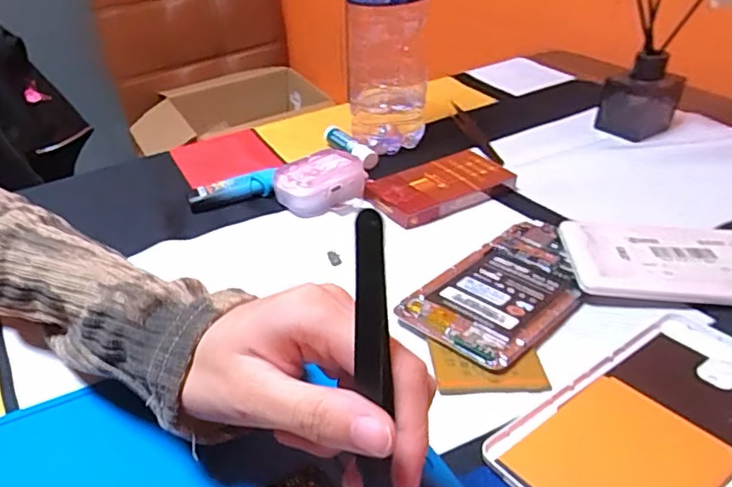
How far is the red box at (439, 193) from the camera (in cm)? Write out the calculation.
Endpoints: (377, 210), (506, 169)
Physical size: about 10.4 cm
Size in pixels = sqrt((506 - 377)^2 + (210 - 169)^2) = 135 px
Focal length: about 560 px
Distance = focal length * physical size / size in pixels = 560 * 10.4 / 135 = 43.1 cm
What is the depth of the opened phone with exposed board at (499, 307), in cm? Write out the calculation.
Endpoints: (407, 329), (556, 228)
Physical size: about 10.6 cm
Size in pixels = sqrt((556 - 407)^2 + (329 - 228)^2) = 180 px
Distance = focal length * physical size / size in pixels = 560 * 10.6 / 180 = 33.0 cm
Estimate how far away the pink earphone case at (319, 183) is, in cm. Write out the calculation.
Endpoints: (275, 199), (363, 164)
Physical size: about 7.2 cm
Size in pixels = sqrt((363 - 275)^2 + (199 - 164)^2) = 95 px
Distance = focal length * physical size / size in pixels = 560 * 7.2 / 95 = 42.4 cm
